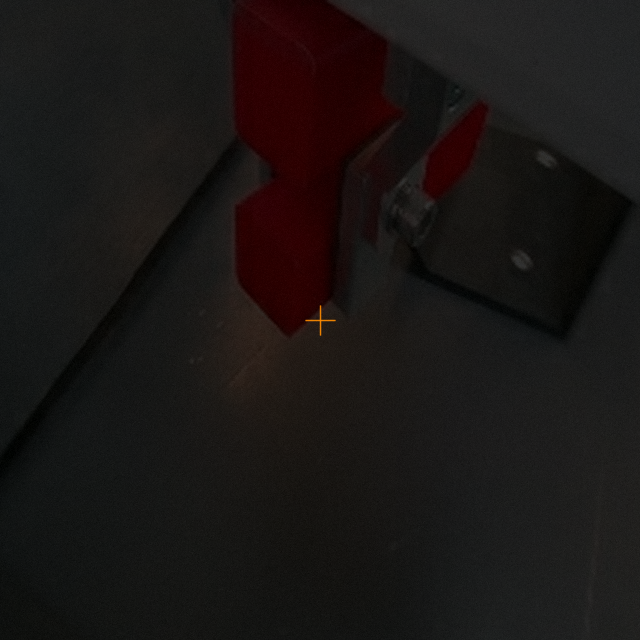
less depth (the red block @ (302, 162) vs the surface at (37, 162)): the red block @ (302, 162)
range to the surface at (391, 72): 10.7 cm
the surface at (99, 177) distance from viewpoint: 25.7 cm
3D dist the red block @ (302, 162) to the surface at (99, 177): 19.7 cm
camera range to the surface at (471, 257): 27.3 cm
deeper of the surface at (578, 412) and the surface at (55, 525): the surface at (578, 412)
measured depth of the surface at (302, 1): 10.3 cm
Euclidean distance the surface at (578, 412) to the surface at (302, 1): 20.2 cm
